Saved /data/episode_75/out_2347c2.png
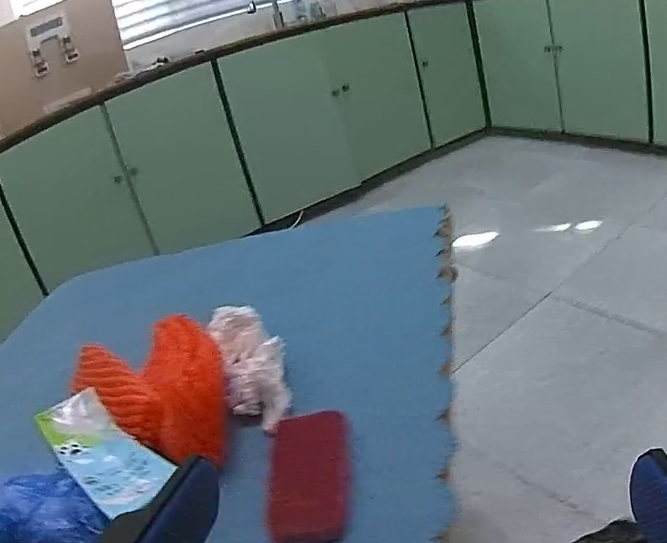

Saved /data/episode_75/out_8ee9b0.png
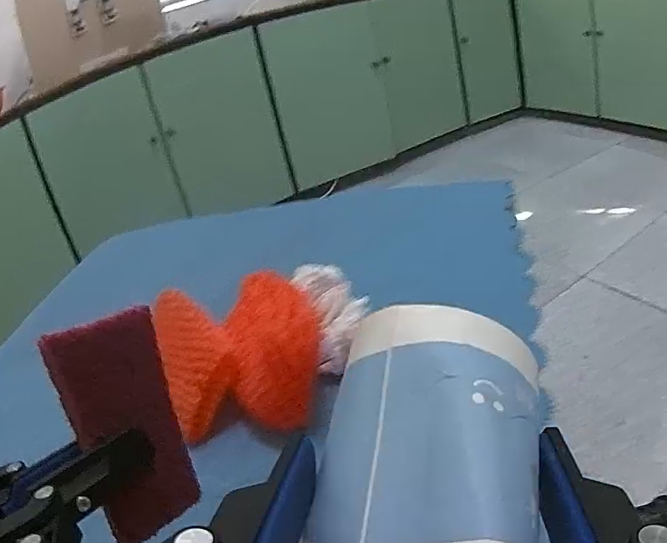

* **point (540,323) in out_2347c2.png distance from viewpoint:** 1.08 m
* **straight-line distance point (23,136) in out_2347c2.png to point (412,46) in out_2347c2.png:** 1.64 m
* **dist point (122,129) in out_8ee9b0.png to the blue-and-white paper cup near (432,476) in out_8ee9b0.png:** 1.71 m
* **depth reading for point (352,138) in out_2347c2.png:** 2.09 m
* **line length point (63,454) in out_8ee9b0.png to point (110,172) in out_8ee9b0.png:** 1.61 m
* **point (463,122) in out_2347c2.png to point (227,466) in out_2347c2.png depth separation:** 2.14 m
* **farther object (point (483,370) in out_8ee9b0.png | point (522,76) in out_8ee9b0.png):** point (522,76) in out_8ee9b0.png
